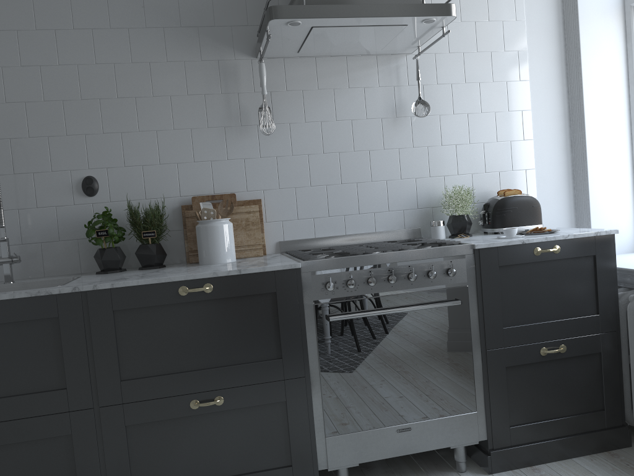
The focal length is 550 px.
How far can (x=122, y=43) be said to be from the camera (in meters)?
2.67

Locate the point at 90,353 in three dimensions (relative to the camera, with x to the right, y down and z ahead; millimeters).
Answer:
(-871, 443, 2108)

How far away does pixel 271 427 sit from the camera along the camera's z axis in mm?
2269

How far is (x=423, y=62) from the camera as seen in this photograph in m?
2.98

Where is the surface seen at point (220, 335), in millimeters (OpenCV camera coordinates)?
(-388, 393, 2213)

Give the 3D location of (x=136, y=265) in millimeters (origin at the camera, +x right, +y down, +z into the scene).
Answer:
(-894, 137, 2721)

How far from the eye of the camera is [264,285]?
2231 millimetres

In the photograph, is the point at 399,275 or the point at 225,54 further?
the point at 225,54

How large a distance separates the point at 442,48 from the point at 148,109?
1598 millimetres

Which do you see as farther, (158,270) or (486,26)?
(486,26)

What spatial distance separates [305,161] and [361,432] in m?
1.36

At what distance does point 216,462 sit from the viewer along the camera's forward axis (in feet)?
7.31

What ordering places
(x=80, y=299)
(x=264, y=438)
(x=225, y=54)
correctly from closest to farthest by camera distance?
(x=80, y=299), (x=264, y=438), (x=225, y=54)

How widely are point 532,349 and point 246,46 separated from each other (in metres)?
2.01

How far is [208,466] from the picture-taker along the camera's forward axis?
7.29ft

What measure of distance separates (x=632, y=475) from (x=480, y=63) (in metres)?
2.15

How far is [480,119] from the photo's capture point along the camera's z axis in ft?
10.0

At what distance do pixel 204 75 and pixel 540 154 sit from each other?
1.92 m

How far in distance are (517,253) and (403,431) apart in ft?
3.06

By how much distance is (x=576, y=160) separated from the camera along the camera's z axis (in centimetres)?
316

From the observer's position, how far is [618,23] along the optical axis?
10.2 ft

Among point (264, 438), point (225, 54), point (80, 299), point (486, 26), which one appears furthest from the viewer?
point (486, 26)
